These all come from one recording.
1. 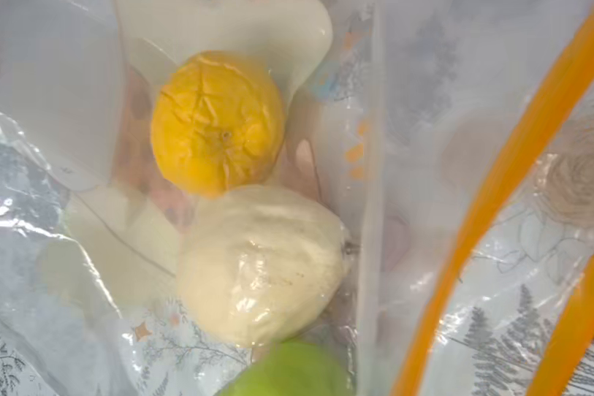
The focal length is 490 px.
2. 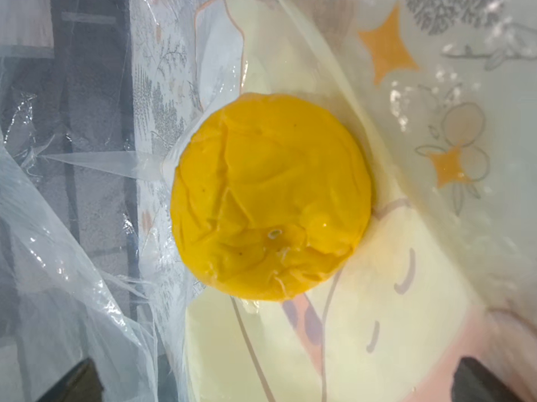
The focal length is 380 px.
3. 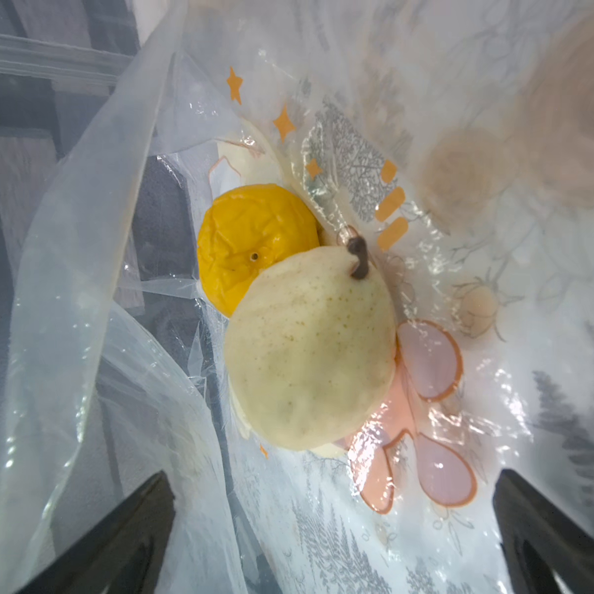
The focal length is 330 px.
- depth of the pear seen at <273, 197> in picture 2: 12 centimetres
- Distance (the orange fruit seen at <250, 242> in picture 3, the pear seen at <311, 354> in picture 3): 7 centimetres
